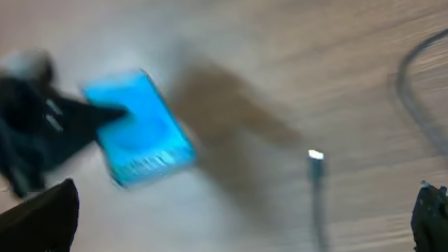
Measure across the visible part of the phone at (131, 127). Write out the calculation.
True size ≈ 6.9 cm
Endpoints: (98, 141), (170, 112)
Size in the image = √((170 − 98)² + (141 − 112)²) = 78 px
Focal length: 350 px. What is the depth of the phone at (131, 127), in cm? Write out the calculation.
Distance = focal length × true size / size in the image = 350 × 6.9 / 78 = 31.0 cm
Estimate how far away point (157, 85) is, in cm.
46.3
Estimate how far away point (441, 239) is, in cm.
8.2
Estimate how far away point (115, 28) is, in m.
0.503
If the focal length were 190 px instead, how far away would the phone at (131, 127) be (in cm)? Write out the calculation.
Distance = focal length × true size / size in the image = 190 × 6.9 / 78 = 16.8 cm
